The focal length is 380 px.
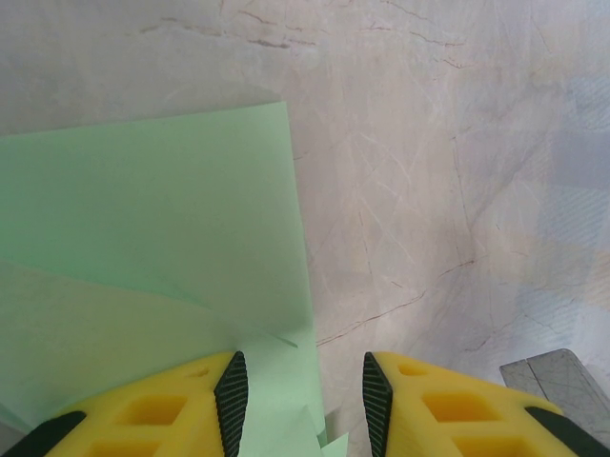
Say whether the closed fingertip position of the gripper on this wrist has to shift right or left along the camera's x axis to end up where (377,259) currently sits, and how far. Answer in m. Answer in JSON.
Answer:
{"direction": "right", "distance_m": 0.024}

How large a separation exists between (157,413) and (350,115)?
0.083 metres

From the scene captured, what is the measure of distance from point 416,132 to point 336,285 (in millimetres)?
55

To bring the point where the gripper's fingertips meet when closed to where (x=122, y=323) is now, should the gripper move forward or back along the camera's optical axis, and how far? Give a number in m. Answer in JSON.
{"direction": "back", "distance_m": 0.019}

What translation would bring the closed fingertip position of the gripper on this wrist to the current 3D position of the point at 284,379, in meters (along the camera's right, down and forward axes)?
(-0.005, 0.007, 0.013)

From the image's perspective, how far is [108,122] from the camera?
65 mm

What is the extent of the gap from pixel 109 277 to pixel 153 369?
0.024 m

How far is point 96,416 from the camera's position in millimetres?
61

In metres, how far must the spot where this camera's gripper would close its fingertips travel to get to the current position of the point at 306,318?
0.017

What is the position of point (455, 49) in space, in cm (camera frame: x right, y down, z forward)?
(5.2, -6.0, 12.3)

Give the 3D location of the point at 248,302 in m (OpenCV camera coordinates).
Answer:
(-0.013, 0.018, 0.092)

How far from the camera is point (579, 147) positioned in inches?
8.54

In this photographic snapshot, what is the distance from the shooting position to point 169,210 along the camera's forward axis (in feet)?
0.247

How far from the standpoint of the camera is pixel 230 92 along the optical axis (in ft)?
0.256

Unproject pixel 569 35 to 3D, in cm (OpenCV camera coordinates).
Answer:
(12.8, -9.2, 17.6)

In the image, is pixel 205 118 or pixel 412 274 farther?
pixel 412 274

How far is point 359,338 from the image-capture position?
0.404 feet

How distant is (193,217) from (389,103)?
6.7 centimetres

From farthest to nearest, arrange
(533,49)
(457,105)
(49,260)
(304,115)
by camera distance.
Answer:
1. (533,49)
2. (457,105)
3. (304,115)
4. (49,260)

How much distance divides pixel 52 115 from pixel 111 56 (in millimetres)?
14

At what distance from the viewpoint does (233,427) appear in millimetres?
80

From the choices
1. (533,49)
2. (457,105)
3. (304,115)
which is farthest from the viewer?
(533,49)

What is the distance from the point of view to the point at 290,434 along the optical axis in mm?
111

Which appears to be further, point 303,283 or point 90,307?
point 303,283

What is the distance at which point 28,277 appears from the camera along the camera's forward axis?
6.3 centimetres

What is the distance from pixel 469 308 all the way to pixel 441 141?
83mm
